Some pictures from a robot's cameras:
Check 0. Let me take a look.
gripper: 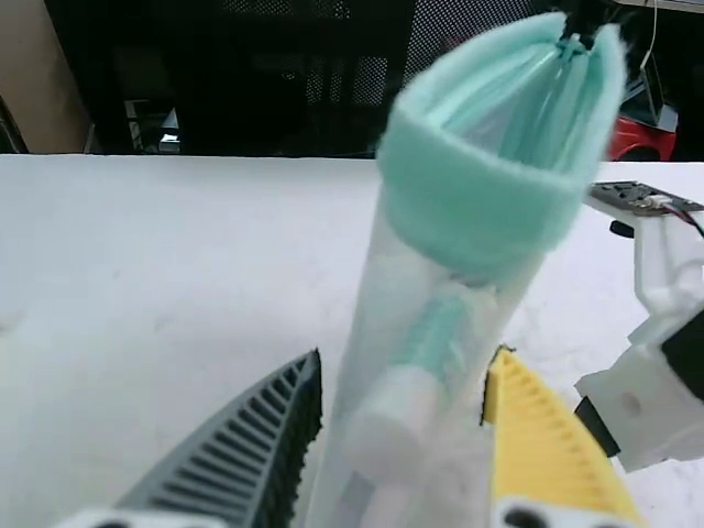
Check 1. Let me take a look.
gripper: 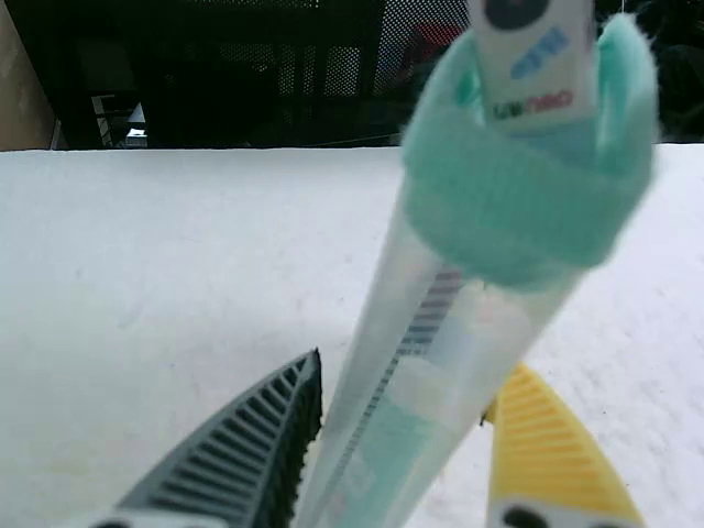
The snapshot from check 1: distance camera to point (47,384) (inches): 11
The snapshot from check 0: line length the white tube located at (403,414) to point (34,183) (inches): 17
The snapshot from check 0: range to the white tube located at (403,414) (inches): 4
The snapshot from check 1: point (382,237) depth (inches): 16
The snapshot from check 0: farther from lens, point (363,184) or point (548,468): point (363,184)
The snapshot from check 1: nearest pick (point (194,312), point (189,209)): point (194,312)
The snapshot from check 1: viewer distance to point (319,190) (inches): 17
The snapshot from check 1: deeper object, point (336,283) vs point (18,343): point (336,283)
